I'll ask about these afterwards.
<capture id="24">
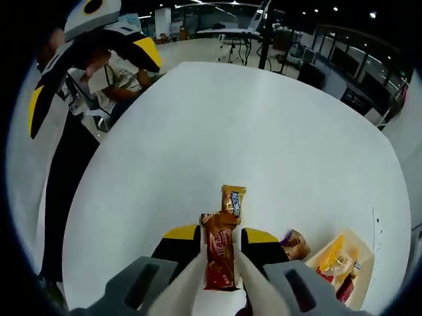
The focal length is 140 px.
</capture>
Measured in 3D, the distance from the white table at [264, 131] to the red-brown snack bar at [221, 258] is one hundred ninety-five millimetres.
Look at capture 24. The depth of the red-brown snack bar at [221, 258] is one hundred six millimetres.
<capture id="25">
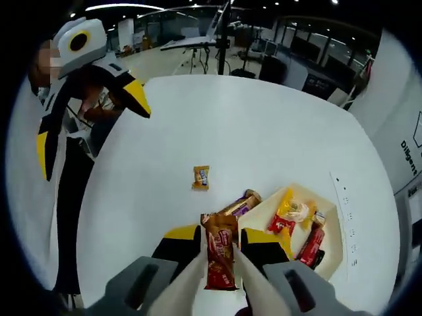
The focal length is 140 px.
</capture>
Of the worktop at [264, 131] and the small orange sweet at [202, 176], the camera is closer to the small orange sweet.
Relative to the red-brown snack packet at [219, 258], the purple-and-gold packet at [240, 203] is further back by ninety-eight millimetres.
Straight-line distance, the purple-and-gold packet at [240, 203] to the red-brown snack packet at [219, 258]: one hundred seven millimetres.
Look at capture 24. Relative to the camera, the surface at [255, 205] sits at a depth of one hundred fifty-five millimetres.
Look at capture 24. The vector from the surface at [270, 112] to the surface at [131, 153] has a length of two hundred sixty-two millimetres.
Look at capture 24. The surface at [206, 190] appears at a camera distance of one hundred sixty-three millimetres.
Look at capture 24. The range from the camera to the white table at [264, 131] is two hundred twenty millimetres.
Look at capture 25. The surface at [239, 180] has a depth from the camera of two hundred forty-three millimetres.
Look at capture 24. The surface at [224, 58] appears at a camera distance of two thousand four hundred thirty-three millimetres.
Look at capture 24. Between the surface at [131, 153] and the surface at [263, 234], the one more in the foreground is the surface at [263, 234].
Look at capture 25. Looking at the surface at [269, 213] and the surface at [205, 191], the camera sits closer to the surface at [269, 213].
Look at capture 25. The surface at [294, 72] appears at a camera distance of one thousand five hundred ninety-seven millimetres.
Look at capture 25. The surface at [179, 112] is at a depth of three hundred thirty-six millimetres.
